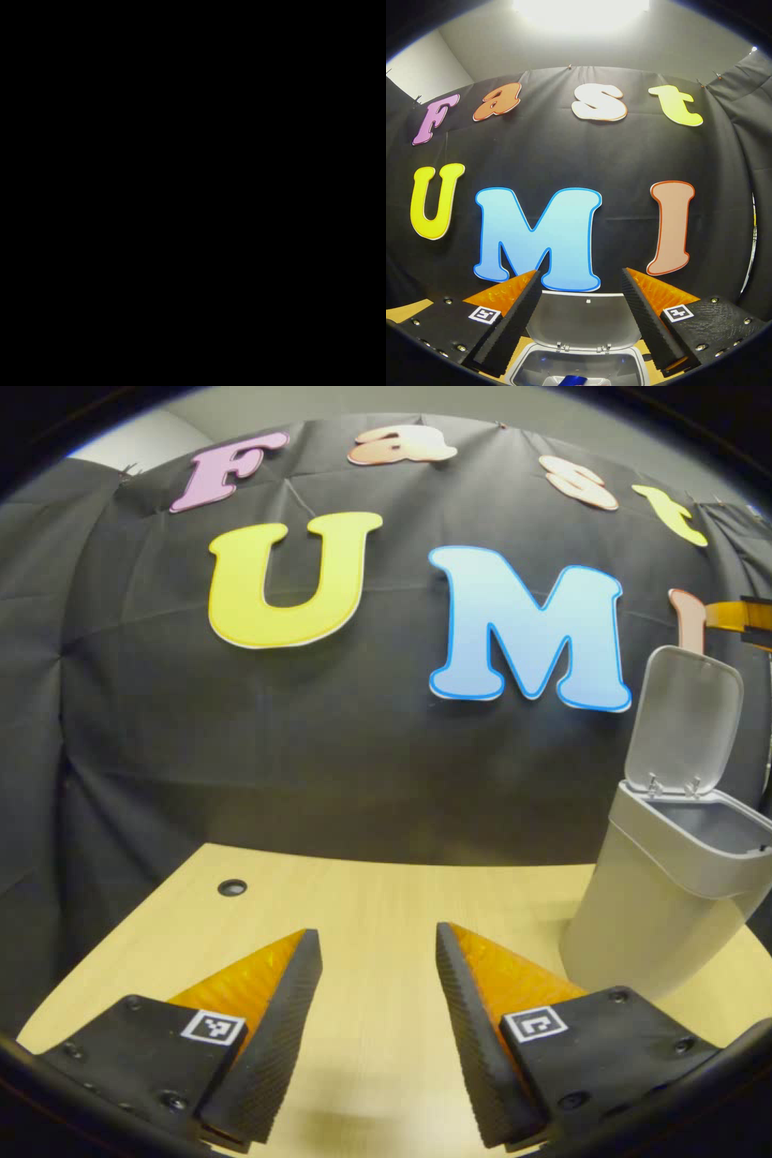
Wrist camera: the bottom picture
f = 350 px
> Checking: how far is the spot at pixel (x=454, y=899) from my camera right now? Answer in a sentence.
It's roughly 59.9 cm from the lens.
> Checking: how far is the table located at (x=375, y=900) from my camera right now? Answer in a sentence.
It's roughly 59.4 cm from the lens.
> Checking: how far is the spot at pixel (x=162, y=818) from my camera right now? Answer in a sentence.
It's roughly 69.1 cm from the lens.
